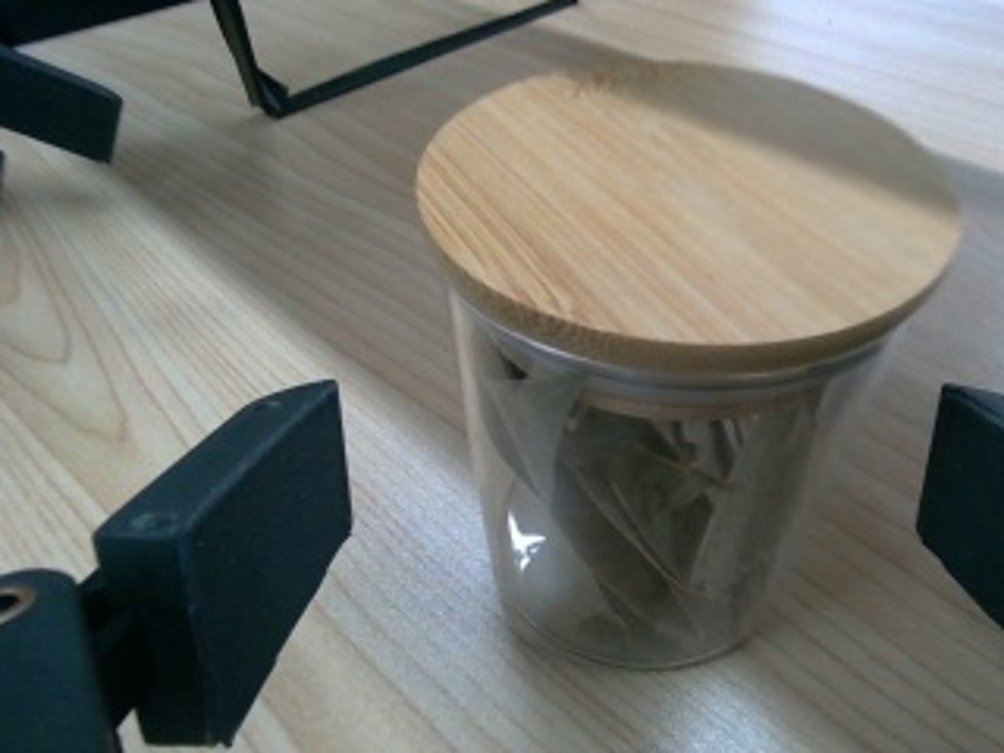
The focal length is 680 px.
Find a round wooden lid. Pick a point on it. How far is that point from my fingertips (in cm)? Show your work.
Where the fingertips would meet: pixel (626, 415), depth ≈ 11.2 cm
Round wooden lid: pixel (691, 221), depth ≈ 7.9 cm
Forward = object depth − fingertip depth = 7.9 − 11.2 = -3.3 cm
Right of the fingertips ≈ 0.5 cm
Down from the fingertips ≈ -2.4 cm
Distance = √(forward² + right² + down²) = √((-3.3)² + 0.5² + (-2.4)²) = 4.1 cm
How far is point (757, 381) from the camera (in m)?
0.071
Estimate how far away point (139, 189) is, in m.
0.248
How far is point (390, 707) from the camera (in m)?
0.123
